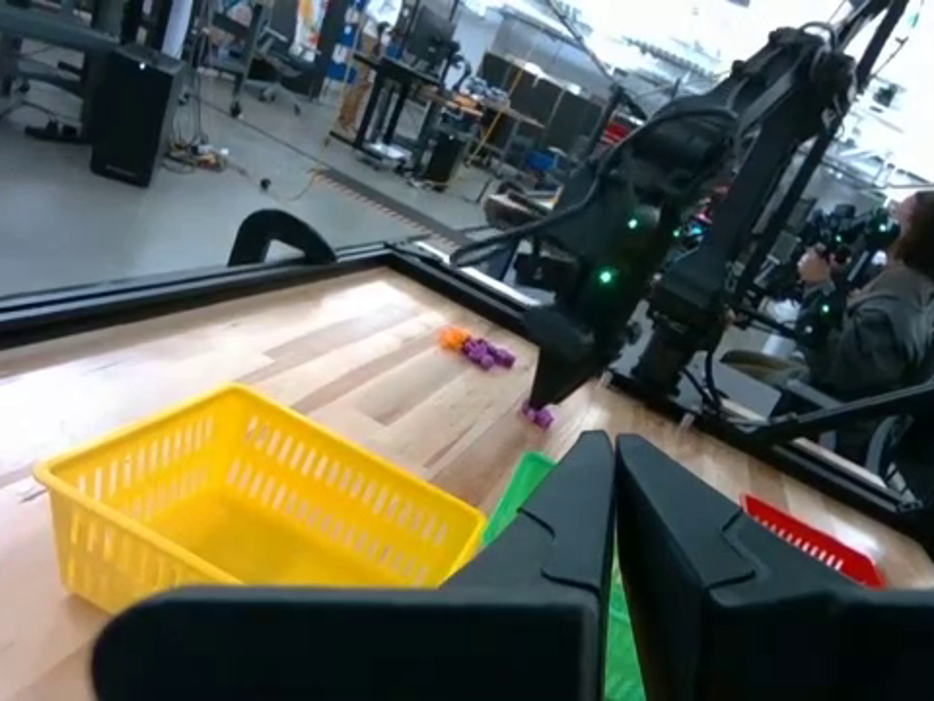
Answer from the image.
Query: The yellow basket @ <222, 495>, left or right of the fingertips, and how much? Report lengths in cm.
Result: left 18.7 centimeters
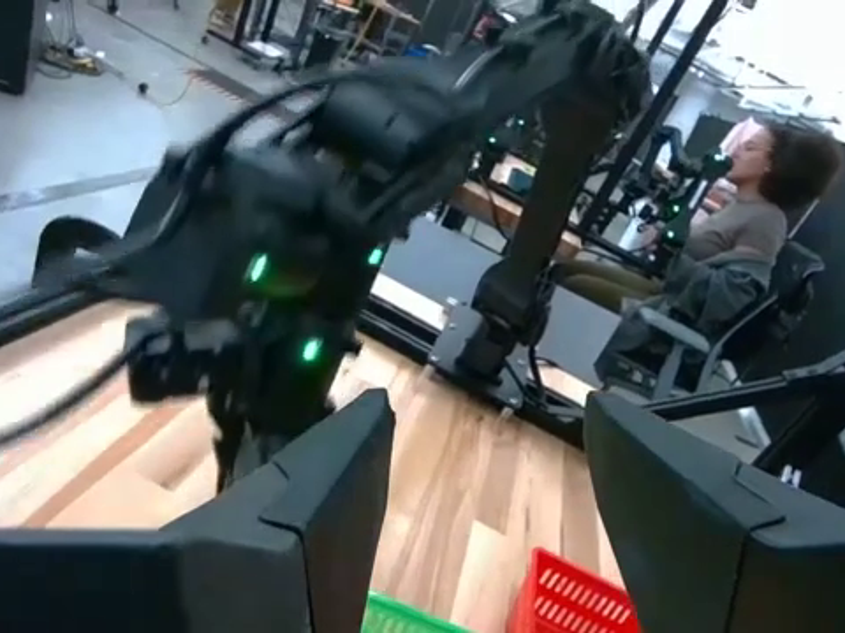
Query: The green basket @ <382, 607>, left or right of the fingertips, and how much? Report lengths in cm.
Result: left 4.8 centimeters
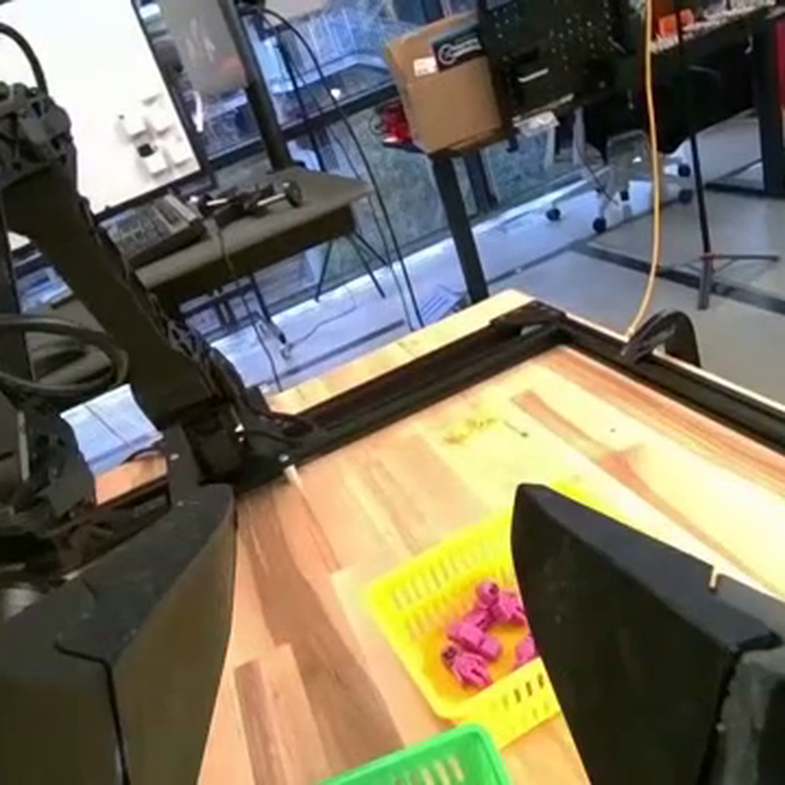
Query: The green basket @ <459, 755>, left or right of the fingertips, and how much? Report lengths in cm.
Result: right 5.4 centimeters
